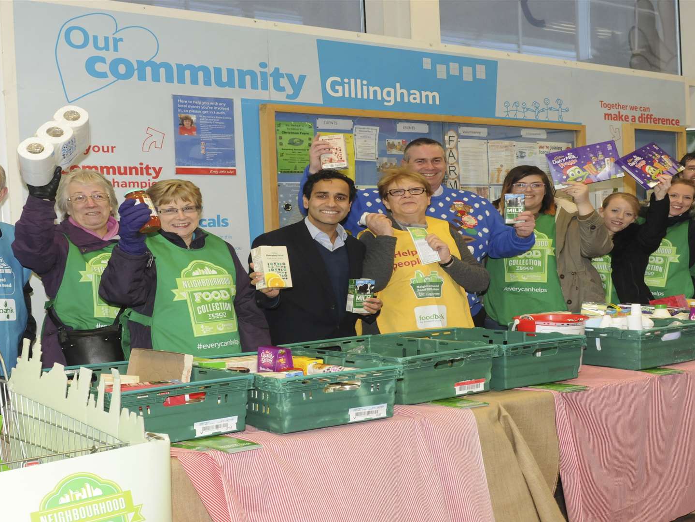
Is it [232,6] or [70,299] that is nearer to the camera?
[70,299]

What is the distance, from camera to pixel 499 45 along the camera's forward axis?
21.8 feet

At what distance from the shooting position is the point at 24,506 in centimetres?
125

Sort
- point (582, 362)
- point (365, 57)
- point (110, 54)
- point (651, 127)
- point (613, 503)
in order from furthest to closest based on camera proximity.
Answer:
point (651, 127), point (365, 57), point (110, 54), point (582, 362), point (613, 503)

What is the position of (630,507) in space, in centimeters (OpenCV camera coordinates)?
(97, 84, 270)

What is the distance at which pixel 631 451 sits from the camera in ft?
8.94

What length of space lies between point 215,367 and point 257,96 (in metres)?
2.35

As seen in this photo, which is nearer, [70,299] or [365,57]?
[70,299]

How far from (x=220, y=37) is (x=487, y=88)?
6.87 ft

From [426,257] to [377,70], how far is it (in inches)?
82.0

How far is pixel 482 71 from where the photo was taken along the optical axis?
5.46 meters

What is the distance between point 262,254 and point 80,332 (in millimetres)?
837

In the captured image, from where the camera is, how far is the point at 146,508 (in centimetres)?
141

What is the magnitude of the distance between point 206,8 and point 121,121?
74.5 inches

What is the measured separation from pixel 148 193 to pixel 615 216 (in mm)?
2647

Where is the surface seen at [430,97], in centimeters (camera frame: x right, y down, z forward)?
(55, -109, 518)

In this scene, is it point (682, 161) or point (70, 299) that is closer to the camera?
point (70, 299)

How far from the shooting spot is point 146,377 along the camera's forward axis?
2.27m

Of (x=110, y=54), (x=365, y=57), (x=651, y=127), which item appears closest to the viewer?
(x=110, y=54)

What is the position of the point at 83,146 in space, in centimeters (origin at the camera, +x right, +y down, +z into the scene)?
(-107, -47, 309)

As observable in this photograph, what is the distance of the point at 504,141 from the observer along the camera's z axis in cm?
559

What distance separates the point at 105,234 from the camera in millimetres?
3209

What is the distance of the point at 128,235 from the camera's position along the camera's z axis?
2.71 metres
